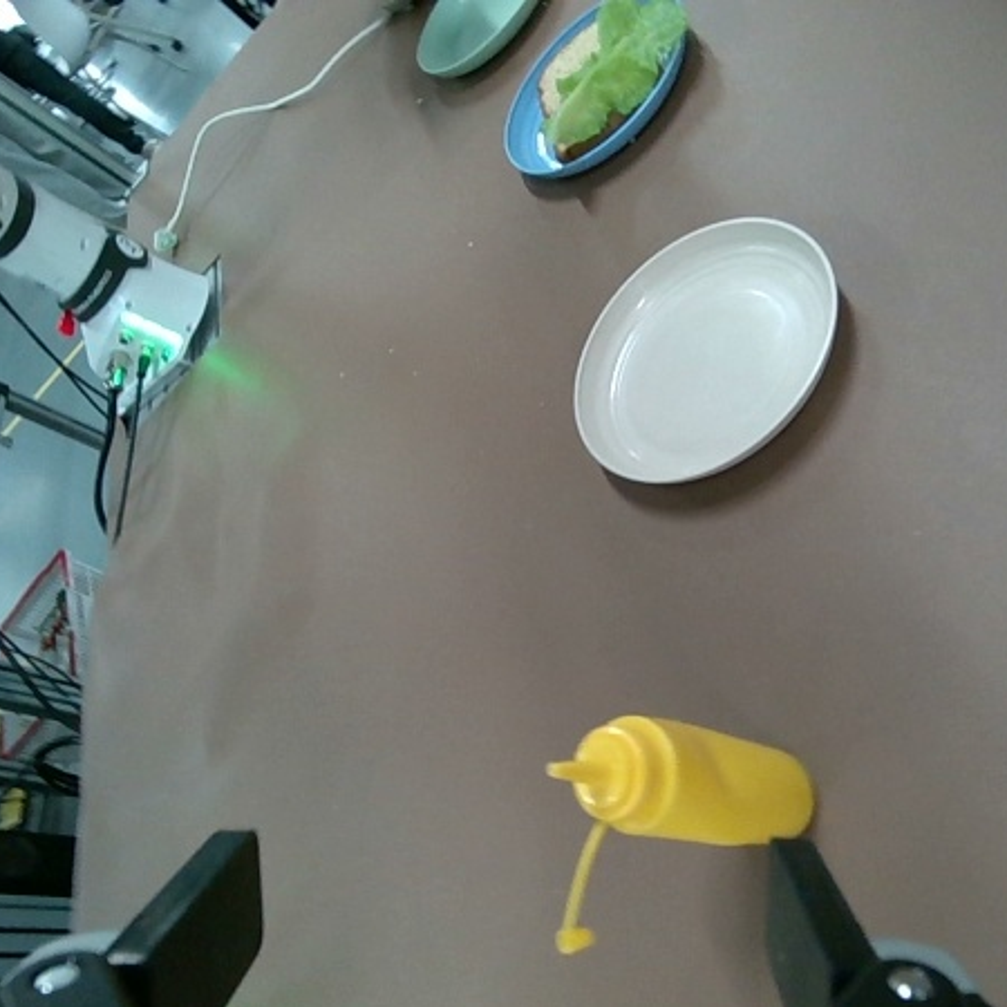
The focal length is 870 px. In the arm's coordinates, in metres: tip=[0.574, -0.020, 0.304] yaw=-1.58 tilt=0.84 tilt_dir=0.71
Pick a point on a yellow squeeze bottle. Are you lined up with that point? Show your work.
Yellow squeeze bottle: at (650, 777)
Where the gripper would land, going straight down: (965, 922)
Error right in the image ≈ -0.072 m
Error up in the image ≈ 0.052 m
Image right, in the arm's axes = (cos(yaw), sin(yaw)) = (cos(-1.58), sin(-1.58)) = (-0.009, -1.000)
Image up, in the arm's axes = (-sin(yaw), cos(yaw)) = (1.000, -0.009)
Move = error right · image right + error up · image up = -0.072 · (-0.009, -1.000) + 0.052 · (1.000, -0.009) = (0.053, 0.072) m
Goal = tip + move = (0.574, -0.020) + (0.053, 0.072) = (0.627, 0.052) m
Length of the move = √(0.053² + 0.072²) = 0.089 m
Lined up (within 0.02 m)? 0.089 ≥ 0.02, so no
